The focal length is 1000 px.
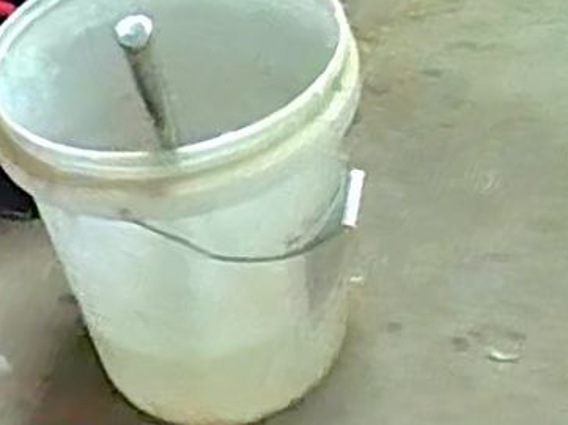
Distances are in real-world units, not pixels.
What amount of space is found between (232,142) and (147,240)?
0.114m

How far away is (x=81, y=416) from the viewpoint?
3.407 feet

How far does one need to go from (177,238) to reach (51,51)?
0.309 metres

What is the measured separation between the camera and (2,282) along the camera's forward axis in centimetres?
120.2

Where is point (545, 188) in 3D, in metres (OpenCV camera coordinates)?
(0.340, -0.032, 1.304)

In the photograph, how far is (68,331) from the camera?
111.6 centimetres

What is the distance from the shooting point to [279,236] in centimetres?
85.1

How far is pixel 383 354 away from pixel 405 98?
494mm

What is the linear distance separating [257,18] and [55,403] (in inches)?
17.93

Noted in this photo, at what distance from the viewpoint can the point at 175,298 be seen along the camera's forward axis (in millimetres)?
883

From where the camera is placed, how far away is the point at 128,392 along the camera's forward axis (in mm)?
1031

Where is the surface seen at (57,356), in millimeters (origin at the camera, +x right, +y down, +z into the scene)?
(-248, 158, 1096)

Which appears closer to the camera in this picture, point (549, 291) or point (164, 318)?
point (164, 318)

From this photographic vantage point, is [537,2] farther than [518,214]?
Yes

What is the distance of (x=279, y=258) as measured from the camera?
2.817 feet

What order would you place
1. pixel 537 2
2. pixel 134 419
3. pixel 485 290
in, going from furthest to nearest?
pixel 537 2 → pixel 485 290 → pixel 134 419

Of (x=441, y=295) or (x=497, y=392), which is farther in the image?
(x=441, y=295)

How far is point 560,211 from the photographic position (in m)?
1.253

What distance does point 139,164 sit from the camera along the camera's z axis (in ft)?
2.485

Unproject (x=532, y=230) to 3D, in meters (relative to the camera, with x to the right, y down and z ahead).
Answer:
(0.305, 0.022, 1.230)

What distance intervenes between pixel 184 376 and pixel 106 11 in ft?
1.246

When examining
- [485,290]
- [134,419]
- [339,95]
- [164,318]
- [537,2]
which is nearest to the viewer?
[339,95]

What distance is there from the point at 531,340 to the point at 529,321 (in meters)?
0.026
